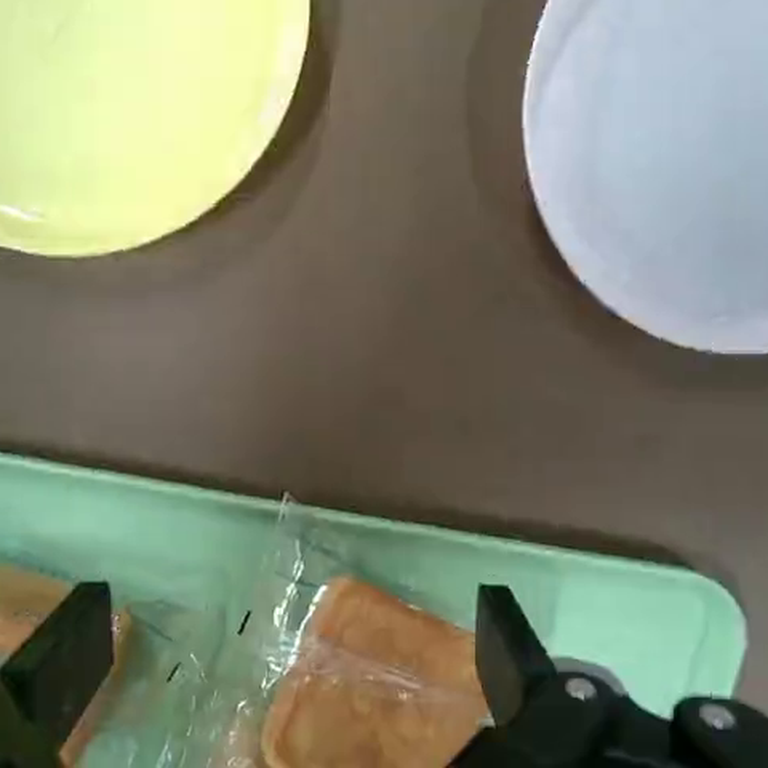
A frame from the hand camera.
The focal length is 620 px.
Relative to the hand, does the yellow plate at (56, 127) fall on the left or right? Answer: Left.
tcp to the yellow plate along the approach axis, how far
(Unit: cm) No need to be exact. Answer: 10 centimeters.
How much should the hand move up or down, in its own frame, to line up with the yellow plate? (Unit: cm) No need to be exact. Answer: Up by 14 centimeters.
